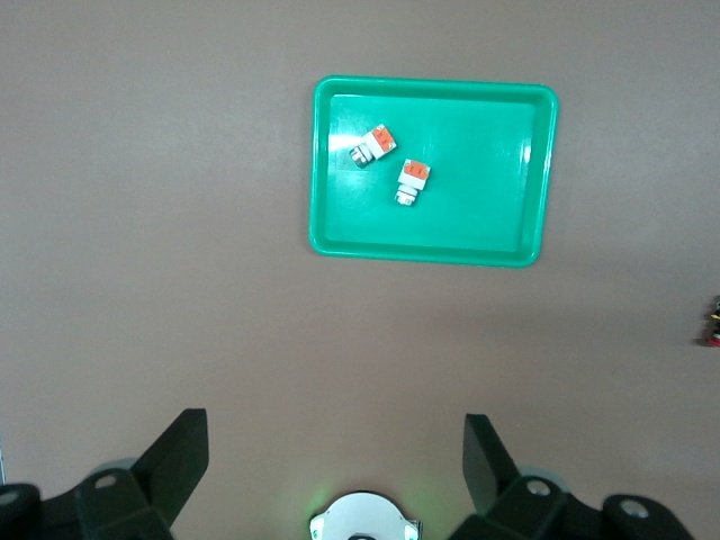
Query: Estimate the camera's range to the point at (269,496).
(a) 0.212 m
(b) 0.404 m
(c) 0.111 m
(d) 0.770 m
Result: (d) 0.770 m
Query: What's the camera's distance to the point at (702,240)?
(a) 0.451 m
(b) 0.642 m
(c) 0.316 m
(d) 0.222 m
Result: (b) 0.642 m
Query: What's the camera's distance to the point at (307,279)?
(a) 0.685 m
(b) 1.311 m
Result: (a) 0.685 m
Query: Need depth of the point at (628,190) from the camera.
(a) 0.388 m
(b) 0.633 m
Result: (b) 0.633 m
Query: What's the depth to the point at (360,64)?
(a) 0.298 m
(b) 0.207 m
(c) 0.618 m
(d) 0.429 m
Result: (c) 0.618 m
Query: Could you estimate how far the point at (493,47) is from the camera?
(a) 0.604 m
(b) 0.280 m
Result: (a) 0.604 m
